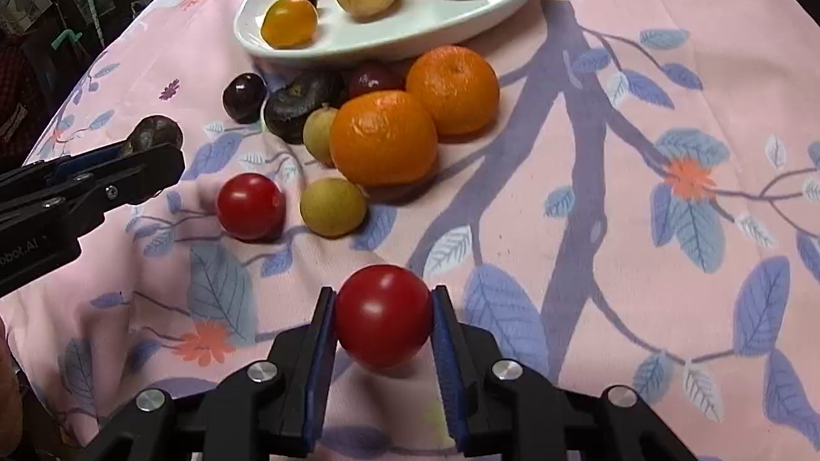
**I'm curious, is the red tomato at x=382, y=313 narrower than 1 centimetre? Return a boolean.**
false

**The red tomato at x=382, y=313 is the goal: which vertical direction on screen gets the white oval plate at x=407, y=32 there?**
down

**Against the red tomato at x=382, y=313, is the white oval plate at x=407, y=32 farther from or nearer to the camera? Reply farther or closer.**
farther

